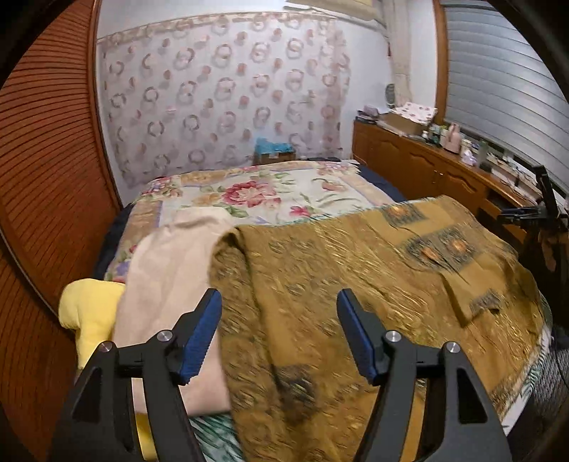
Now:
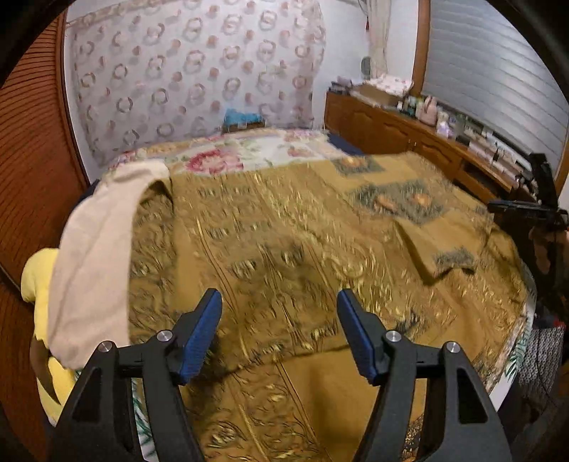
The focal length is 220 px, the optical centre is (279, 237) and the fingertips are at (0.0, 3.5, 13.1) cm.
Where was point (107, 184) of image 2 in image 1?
[169, 229]
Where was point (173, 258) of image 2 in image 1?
[258, 314]
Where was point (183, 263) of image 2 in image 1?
[272, 320]
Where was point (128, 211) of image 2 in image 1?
[201, 263]
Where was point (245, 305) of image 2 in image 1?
[333, 357]
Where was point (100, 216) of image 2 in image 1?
[168, 264]
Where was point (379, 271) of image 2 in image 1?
[430, 321]
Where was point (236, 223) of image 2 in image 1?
[309, 278]
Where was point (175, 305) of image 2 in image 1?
[271, 359]
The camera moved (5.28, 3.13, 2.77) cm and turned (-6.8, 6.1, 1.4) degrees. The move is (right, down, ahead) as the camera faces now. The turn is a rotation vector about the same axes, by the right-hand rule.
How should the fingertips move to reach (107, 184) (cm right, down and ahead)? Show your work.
Match in image 1: (169, 229)
Lens distortion: too large to triangulate
Estimated depth ~ 21.0 cm
Right of the camera ~ -21.9 cm
Down from the camera ~ -6.7 cm
Offset = (right, down, depth) - fingertips = (-21.9, -6.7, 21.0) - (0.0, 3.5, 13.1) = (-21.9, -10.2, 7.9) cm
Between the fingers? no
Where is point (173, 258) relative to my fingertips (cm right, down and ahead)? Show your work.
Match in image 1: (258, 314)
Lens distortion: too large to triangulate
Estimated depth ~ 16.9 cm
Right of the camera ~ -9.0 cm
Down from the camera ~ 1.7 cm
Offset = (right, down, depth) - fingertips = (-9.0, 1.7, 16.9) - (0.0, 3.5, 13.1) = (-9.0, -1.8, 3.8) cm
Between the fingers? no
